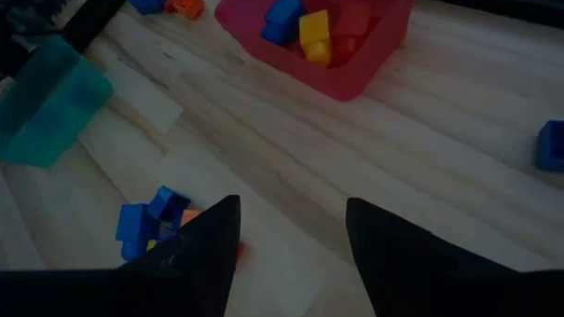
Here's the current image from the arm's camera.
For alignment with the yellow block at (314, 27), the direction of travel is right.
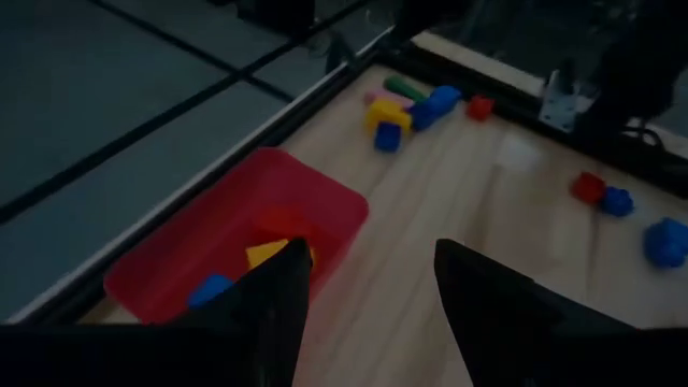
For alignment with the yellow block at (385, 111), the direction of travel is right.
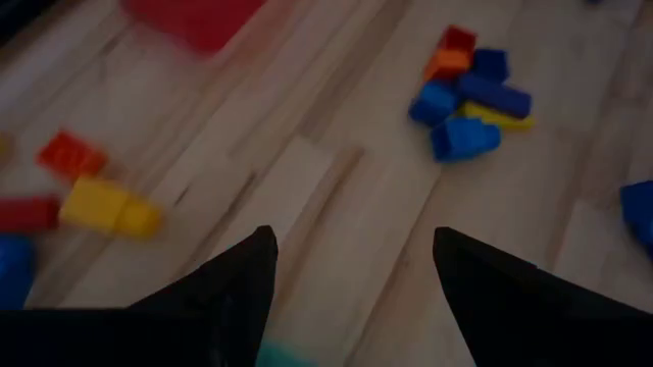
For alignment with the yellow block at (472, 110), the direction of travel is right.
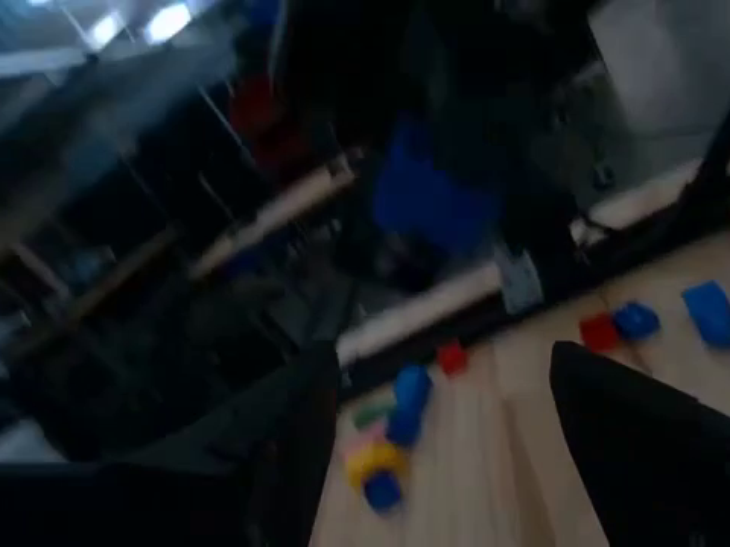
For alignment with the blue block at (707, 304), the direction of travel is right.
